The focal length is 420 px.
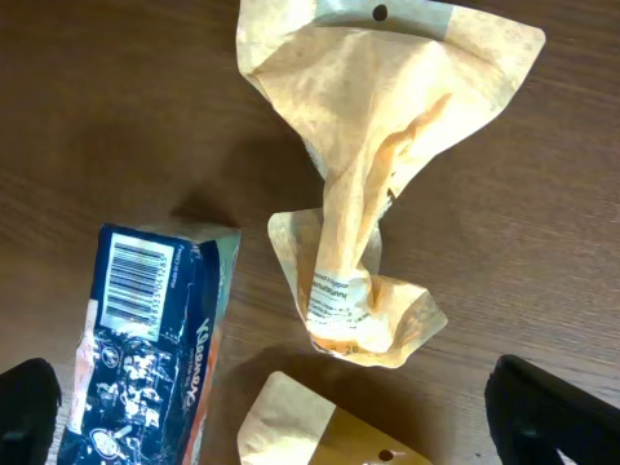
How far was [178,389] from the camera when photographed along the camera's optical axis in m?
0.20

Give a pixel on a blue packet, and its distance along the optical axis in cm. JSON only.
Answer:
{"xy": [149, 341], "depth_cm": 19.0}

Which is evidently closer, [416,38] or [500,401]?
[500,401]

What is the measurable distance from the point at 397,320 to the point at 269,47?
159mm

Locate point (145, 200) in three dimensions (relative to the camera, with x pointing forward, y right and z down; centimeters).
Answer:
(26.1, -10.5, -2.0)

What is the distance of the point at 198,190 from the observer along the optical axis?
0.26 meters

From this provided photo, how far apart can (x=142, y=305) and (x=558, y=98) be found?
245 mm

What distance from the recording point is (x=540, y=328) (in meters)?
0.25

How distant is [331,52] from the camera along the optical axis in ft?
0.69

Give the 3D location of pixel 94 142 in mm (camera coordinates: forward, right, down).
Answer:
(262, -139, -58)

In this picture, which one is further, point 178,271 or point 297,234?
point 297,234

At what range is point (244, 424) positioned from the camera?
242 mm

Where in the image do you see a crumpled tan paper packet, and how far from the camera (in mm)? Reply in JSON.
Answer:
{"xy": [368, 194], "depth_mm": 195}

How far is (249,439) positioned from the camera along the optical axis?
235 mm

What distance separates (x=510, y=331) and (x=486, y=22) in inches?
6.57

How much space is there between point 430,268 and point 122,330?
17.1cm

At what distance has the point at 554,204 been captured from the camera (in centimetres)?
24.2

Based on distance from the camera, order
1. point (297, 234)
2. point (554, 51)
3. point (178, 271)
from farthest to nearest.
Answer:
point (554, 51) → point (297, 234) → point (178, 271)

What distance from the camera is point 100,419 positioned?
0.652ft
